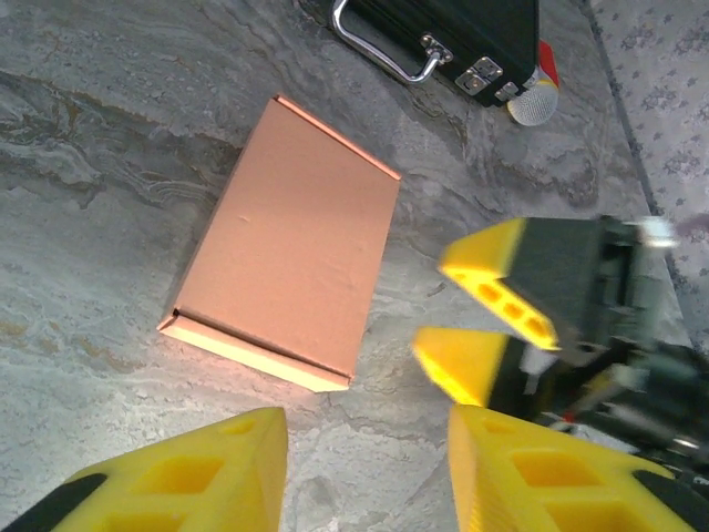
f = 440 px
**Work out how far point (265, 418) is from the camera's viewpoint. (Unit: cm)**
8.3 centimeters

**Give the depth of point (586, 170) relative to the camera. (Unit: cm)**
55.9 centimeters

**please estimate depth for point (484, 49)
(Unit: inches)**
15.4 inches

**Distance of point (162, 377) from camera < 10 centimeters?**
No

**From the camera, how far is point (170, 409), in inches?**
8.9 inches

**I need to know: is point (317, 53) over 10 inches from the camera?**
Yes

